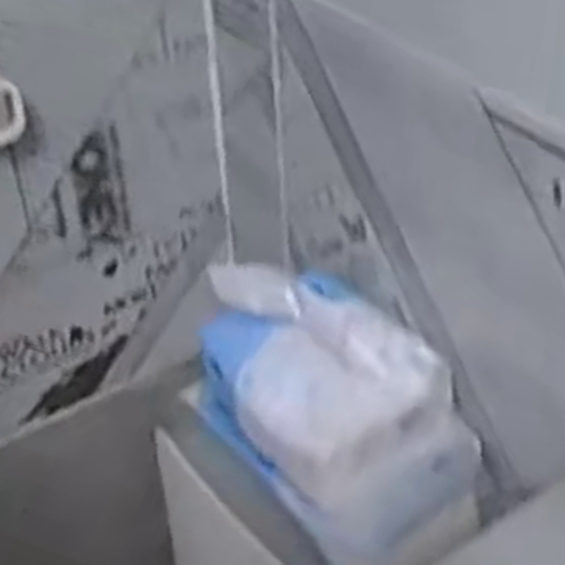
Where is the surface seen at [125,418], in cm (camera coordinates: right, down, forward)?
(-11.5, 9.9, 83.7)

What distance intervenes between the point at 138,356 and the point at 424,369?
27.4 cm

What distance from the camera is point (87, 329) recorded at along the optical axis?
0.78 metres

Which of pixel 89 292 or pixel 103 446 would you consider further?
pixel 103 446

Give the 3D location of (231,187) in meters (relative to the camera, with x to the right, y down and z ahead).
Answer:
(-0.034, -0.064, 0.771)

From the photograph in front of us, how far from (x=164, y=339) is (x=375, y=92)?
293 millimetres

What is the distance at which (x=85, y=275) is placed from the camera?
0.75 meters

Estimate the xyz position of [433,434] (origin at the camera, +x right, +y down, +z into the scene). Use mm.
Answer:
(82, 83, 622)

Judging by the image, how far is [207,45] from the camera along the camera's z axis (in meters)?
0.71

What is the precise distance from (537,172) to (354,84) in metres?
0.14

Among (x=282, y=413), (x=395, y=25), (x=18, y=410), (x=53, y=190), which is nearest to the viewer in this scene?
(x=395, y=25)

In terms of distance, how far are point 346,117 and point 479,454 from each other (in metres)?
0.20

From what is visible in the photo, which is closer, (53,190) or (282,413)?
(282,413)

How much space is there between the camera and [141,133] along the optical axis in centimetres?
70.9

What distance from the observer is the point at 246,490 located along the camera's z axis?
0.66m

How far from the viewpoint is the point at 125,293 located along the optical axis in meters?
0.78

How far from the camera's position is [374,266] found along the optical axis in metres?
0.65

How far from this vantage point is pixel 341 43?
0.59 metres

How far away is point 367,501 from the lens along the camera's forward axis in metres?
0.61

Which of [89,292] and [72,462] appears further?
[72,462]

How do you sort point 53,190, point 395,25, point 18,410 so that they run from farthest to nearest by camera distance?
1. point 18,410
2. point 53,190
3. point 395,25

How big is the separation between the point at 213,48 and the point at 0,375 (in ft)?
0.83

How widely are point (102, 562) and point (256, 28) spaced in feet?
1.57
